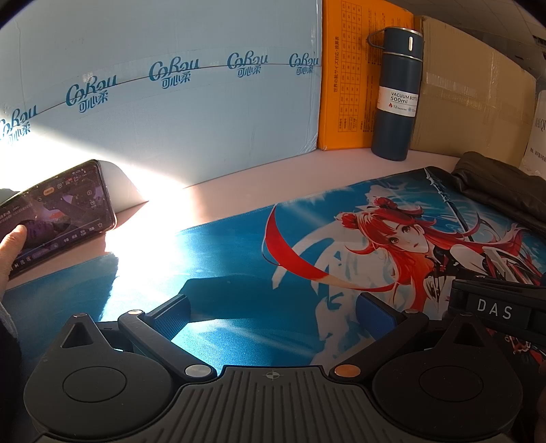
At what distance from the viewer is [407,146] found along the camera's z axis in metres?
0.361

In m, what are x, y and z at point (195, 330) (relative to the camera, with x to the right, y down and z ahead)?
(-0.046, 0.056, 0.138)

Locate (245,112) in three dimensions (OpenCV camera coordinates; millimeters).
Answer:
(-34, -146, 278)

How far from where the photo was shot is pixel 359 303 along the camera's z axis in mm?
140

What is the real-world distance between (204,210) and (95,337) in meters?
0.189

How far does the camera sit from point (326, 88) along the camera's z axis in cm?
32.5

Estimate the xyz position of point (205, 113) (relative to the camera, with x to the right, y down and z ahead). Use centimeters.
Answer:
(-7.5, -13.3, 25.0)

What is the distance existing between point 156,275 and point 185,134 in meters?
0.158

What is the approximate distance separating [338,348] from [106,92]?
27.9cm

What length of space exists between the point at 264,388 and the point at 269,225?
17.2 cm

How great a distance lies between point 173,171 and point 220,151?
61mm

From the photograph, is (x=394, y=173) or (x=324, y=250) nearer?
(x=324, y=250)

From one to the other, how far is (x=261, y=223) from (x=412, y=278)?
13.3cm

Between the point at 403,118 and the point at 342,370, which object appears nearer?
the point at 342,370

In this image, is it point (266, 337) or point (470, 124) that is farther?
point (470, 124)

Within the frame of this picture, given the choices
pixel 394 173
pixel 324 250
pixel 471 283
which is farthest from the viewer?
pixel 394 173

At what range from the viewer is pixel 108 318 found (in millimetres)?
139

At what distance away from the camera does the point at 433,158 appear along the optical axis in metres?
0.395

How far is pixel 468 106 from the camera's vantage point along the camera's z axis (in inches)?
13.72

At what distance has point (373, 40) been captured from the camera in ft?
0.966

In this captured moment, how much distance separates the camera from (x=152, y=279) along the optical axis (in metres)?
0.171

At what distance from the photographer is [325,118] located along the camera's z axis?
1.156 ft

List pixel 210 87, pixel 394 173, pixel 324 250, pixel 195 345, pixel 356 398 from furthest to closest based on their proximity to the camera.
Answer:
pixel 394 173 > pixel 210 87 > pixel 324 250 > pixel 195 345 > pixel 356 398
